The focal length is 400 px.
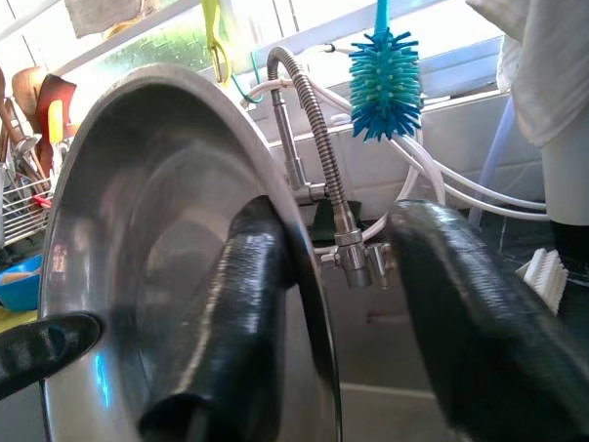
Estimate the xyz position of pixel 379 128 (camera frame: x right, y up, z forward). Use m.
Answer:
(0.069, 0.076, 0.315)

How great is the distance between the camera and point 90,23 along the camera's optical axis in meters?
0.652

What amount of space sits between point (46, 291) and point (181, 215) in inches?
3.53

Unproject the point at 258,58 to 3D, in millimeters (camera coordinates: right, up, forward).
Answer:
(-50, 221, 519)

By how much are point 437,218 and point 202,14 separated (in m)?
0.593

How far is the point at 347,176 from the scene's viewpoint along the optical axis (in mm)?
497

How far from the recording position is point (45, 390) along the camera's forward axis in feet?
0.636

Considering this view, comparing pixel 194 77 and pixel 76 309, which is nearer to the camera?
pixel 194 77

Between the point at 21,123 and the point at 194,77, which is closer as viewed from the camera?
the point at 194,77

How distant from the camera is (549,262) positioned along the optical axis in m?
0.274

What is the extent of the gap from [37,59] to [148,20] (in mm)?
364

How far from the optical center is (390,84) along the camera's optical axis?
12.10 inches

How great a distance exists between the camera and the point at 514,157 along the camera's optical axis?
0.393 m

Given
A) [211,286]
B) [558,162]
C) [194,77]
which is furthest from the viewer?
[558,162]

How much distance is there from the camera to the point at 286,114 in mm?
484

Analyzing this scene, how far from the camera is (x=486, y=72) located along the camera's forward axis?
1.519 feet

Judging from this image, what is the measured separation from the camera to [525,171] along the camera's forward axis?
39.4 cm

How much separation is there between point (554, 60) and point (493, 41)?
235 mm

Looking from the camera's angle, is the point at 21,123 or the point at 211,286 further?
the point at 21,123

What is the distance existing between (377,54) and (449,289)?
0.957 feet

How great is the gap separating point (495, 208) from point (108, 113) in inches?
13.33

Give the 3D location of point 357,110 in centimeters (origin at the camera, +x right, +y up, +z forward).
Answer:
(5.2, 9.1, 31.8)

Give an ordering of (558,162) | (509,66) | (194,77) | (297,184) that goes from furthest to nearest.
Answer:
(297,184)
(509,66)
(558,162)
(194,77)
